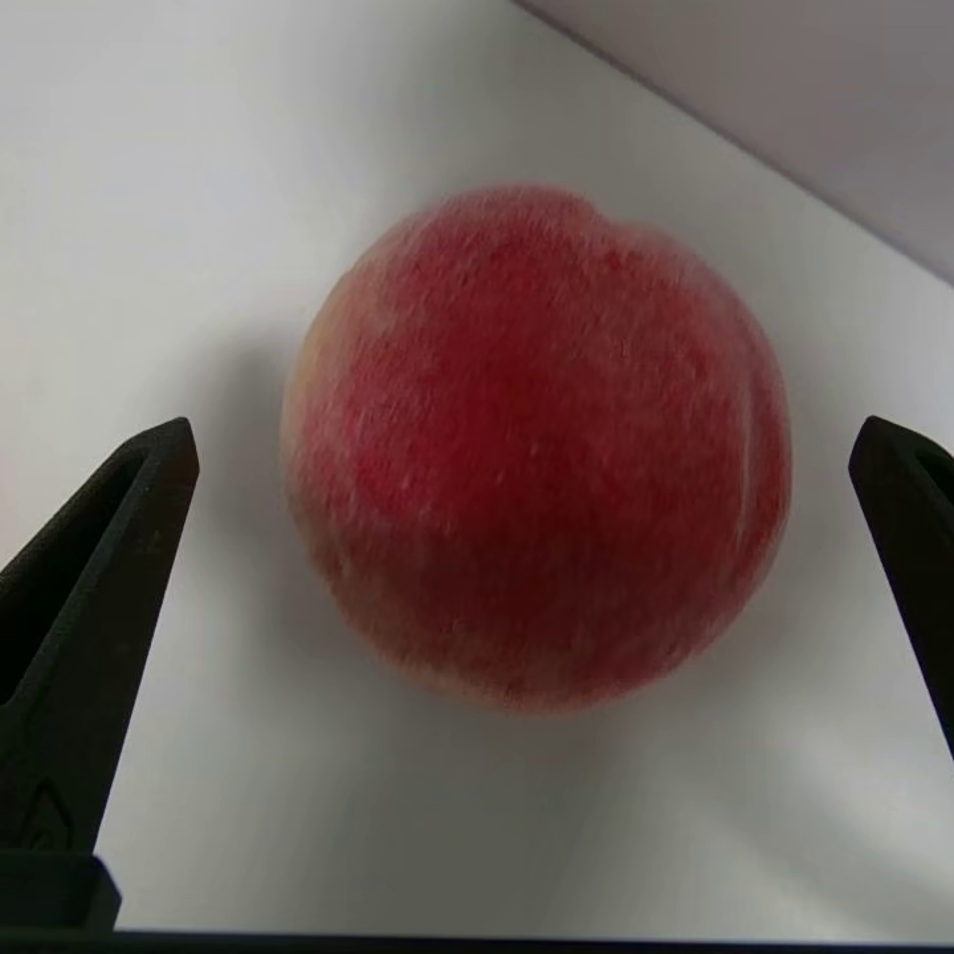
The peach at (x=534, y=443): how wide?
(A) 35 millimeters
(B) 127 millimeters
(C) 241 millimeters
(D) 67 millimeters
(D)
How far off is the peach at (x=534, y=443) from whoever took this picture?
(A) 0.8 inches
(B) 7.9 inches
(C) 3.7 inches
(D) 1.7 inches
(C)
